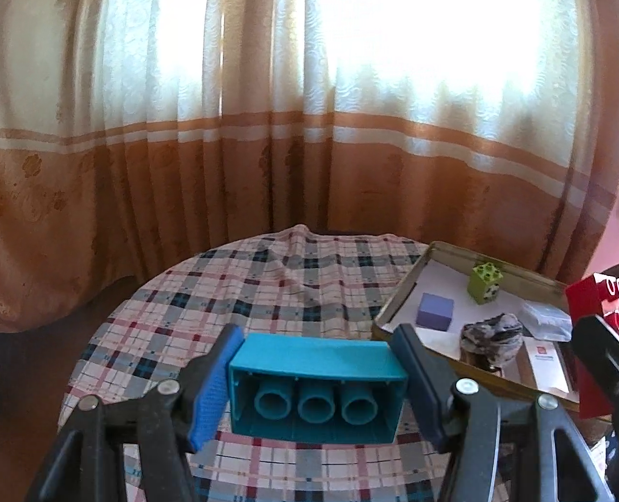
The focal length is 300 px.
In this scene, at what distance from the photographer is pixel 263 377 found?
0.320 ft

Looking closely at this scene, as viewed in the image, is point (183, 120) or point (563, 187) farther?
point (183, 120)

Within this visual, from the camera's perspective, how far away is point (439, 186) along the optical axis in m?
0.573

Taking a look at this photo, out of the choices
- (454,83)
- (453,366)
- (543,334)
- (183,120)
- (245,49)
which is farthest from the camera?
(183,120)

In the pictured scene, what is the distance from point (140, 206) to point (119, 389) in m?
0.956

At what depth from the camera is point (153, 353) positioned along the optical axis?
0.262 m

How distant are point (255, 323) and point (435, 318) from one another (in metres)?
0.200

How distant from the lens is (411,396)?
85 millimetres

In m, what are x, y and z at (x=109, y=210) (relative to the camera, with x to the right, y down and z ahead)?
(-0.854, -0.173, 1.035)

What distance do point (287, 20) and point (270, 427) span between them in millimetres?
726

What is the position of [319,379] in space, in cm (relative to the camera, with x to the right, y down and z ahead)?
(0.3, 4.5, 9.5)

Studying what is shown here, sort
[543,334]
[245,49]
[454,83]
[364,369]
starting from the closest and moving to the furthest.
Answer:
1. [364,369]
2. [543,334]
3. [454,83]
4. [245,49]

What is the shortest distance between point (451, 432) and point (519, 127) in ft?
2.183

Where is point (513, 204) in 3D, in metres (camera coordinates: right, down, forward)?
(0.443, -0.103, 0.524)

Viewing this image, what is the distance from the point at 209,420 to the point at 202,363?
0.021 m

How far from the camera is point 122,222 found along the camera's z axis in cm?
105.2

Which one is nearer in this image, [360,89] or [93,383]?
[93,383]

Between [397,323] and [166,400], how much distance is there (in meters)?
0.280

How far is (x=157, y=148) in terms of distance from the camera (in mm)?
821

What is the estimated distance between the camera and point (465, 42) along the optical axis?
0.417 metres

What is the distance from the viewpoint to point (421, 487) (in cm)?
15.7

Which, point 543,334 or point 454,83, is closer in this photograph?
point 543,334

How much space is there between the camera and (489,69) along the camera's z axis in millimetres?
398
